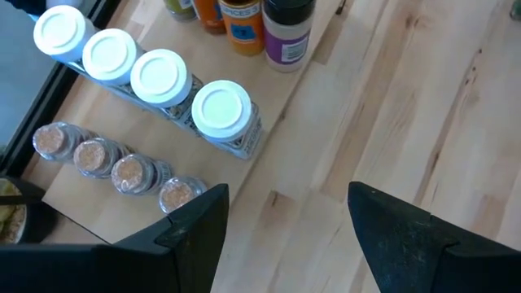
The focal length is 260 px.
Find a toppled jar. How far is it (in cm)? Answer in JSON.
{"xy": [140, 174], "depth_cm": 24.1}
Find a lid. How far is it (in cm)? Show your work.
Pixel: (161, 78)
Edge pixels: (134, 64), (189, 91)
Apparent size = √((189 - 134)² + (91 - 64)²) = 61 px
True size ≈ 4.7 cm
Depth = focal length · true size / apparent size = 260 · 4.7 / 61 = 20.0 cm
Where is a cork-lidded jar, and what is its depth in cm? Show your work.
Pixel: (100, 151)
Edge pixels: (82, 174), (112, 141)
Apparent size = √((112 - 82)² + (174 - 141)²) = 45 px
True size ≈ 4.0 cm
Depth = focal length · true size / apparent size = 260 · 4.0 / 45 = 23.1 cm
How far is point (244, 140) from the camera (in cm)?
22.6
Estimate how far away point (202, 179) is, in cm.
29.7
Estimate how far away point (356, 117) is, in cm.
34.5
